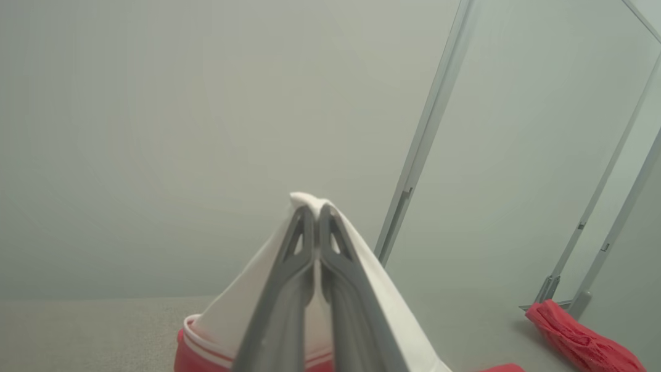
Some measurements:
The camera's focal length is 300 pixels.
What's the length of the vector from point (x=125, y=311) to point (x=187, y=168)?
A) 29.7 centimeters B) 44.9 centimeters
A) 29.7 centimeters
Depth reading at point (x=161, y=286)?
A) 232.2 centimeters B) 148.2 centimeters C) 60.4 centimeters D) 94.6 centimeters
C) 60.4 centimeters
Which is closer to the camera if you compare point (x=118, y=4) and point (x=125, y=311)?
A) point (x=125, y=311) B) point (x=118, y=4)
A) point (x=125, y=311)
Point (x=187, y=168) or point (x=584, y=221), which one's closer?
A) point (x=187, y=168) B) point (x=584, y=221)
A) point (x=187, y=168)
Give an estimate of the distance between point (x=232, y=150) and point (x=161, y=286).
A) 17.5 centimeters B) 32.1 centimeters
B) 32.1 centimeters
